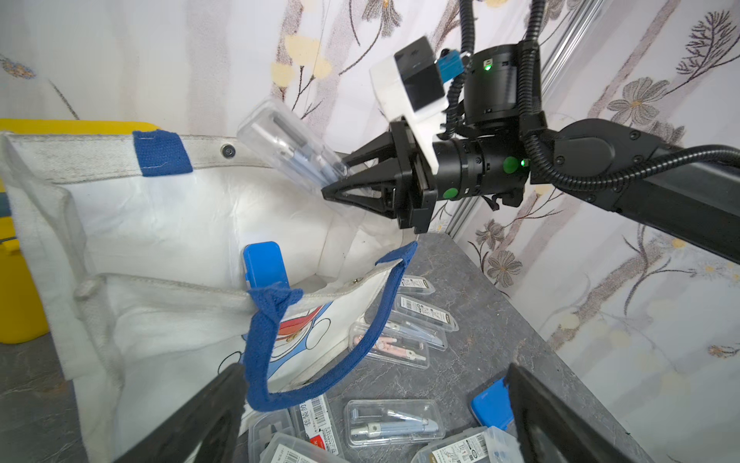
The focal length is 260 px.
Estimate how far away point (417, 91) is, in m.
0.17
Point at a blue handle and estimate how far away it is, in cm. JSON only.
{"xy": [264, 340], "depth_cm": 15.9}
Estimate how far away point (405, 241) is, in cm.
30.4
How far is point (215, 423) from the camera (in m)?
0.08
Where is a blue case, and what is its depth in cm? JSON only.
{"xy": [264, 265], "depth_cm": 34.3}
